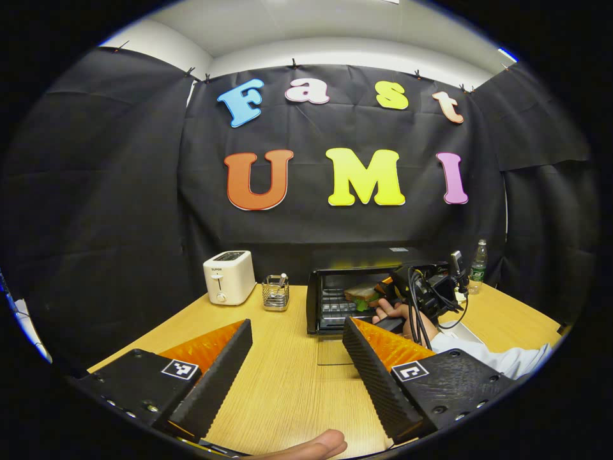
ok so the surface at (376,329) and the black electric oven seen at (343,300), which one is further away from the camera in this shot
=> That would be the black electric oven seen at (343,300).
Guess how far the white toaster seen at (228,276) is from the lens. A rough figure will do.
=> 54 cm, roughly.
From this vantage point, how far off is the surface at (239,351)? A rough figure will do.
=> Estimated at 10 cm.
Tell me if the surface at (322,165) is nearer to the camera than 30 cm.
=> No.
